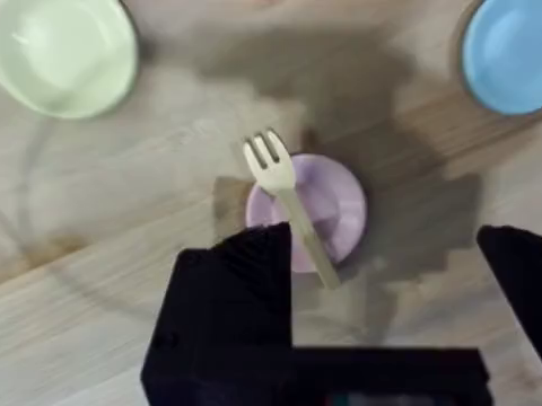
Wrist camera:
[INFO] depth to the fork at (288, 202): 25.8 cm.
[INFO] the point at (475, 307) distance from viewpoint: 30.4 cm.
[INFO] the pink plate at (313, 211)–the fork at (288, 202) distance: 2.2 cm.
